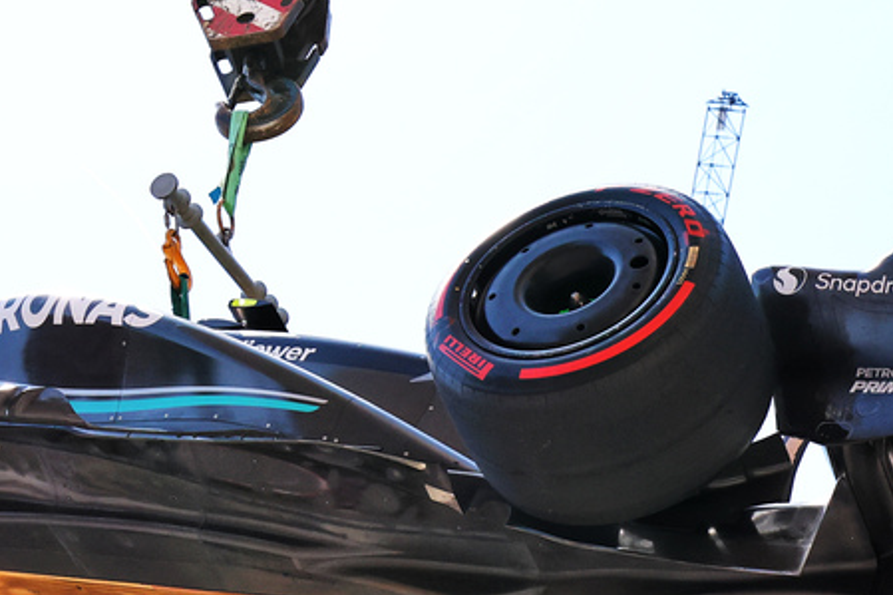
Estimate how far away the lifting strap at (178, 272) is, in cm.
688.3
